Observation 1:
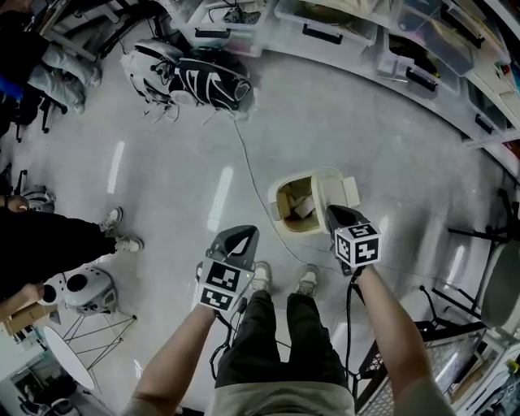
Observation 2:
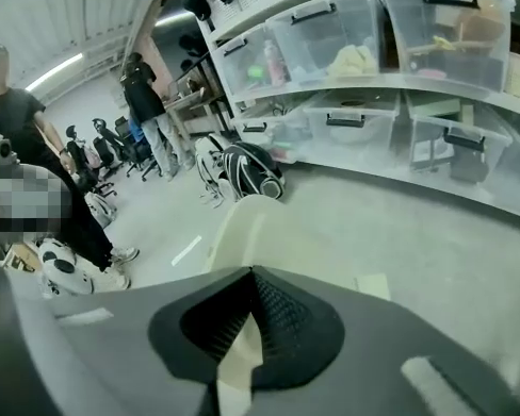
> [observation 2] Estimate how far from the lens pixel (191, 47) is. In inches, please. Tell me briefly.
About 38.4in.
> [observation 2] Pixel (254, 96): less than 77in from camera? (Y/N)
Y
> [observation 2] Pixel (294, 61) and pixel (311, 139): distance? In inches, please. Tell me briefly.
Roughly 20.2in in a straight line.
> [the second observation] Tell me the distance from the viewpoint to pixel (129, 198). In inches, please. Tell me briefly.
71.9in from the camera.
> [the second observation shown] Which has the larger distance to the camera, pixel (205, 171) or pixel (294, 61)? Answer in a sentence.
It's pixel (205, 171).
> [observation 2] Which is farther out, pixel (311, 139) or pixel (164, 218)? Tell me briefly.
Farther: pixel (164, 218)
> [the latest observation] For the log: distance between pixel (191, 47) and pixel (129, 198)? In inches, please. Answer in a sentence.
I get 78.2in.
